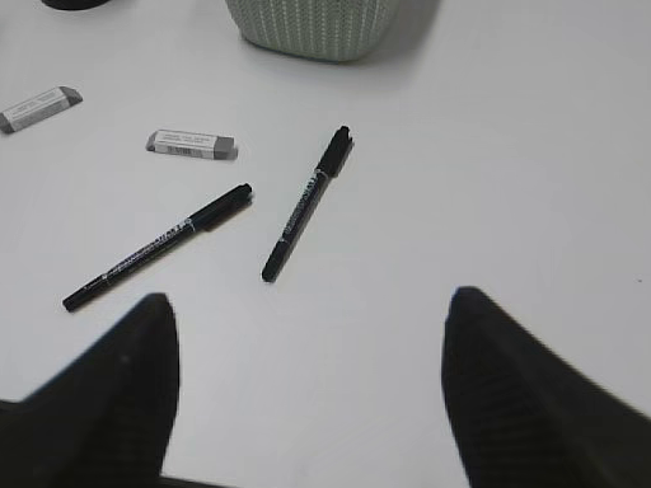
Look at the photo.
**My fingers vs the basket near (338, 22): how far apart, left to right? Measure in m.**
0.026 meters right to line up with the basket near (338, 22).

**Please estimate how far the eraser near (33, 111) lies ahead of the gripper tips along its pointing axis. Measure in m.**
0.363 meters forward.

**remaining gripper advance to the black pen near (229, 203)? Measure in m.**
Approximately 0.283 meters.

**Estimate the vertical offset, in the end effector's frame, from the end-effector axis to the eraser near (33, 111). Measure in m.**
In the gripper's own frame, the vertical correction needed to align with the eraser near (33, 111) is 0.054 meters down.

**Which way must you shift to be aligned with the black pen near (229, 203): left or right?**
My answer: left.

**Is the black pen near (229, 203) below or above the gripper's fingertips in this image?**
The black pen near (229, 203) appears above the gripper's fingertips in the image.

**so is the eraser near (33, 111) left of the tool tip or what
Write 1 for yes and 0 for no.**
1

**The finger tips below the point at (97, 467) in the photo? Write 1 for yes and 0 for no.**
0.

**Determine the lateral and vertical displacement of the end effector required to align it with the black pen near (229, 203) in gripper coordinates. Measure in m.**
To line the gripper up with the black pen near (229, 203) in its own frame, it should move 0.052 meters left and 0.096 meters down.

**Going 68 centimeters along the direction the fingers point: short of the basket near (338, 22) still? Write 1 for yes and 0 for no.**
0

